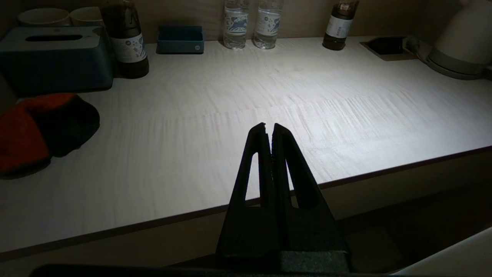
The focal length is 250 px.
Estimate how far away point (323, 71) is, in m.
0.643
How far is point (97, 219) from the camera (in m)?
0.319
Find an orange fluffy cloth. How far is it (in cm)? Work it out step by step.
Position in the image: (50, 123)
Endpoints: (23, 101), (56, 156)
Span in the image = sqrt((56 - 23)^2 + (156 - 101)^2) = 64 px
Actual span: about 8.8 cm
Depth = focal length * actual span / span in the image = 250 * 8.8 / 64 = 34.4 cm
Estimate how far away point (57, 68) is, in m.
0.442
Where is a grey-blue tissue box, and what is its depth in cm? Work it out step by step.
Position in the image: (180, 39)
Endpoints: (157, 39), (203, 39)
Span in the image = 203 - 157 = 46 px
Actual span: about 11.5 cm
Depth = focal length * actual span / span in the image = 250 * 11.5 / 46 = 62.5 cm
